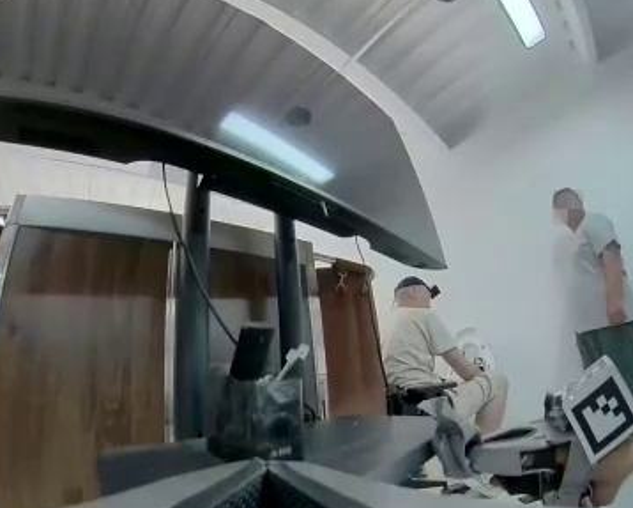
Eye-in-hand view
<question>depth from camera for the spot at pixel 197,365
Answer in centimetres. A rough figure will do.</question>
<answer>35</answer>
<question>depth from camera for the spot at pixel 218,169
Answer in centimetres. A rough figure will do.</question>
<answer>44</answer>
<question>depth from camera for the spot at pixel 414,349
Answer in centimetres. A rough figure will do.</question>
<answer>135</answer>
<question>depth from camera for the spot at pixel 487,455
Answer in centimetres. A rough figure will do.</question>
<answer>21</answer>
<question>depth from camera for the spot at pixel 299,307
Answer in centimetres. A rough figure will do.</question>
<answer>53</answer>
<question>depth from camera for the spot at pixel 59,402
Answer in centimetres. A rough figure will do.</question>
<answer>28</answer>
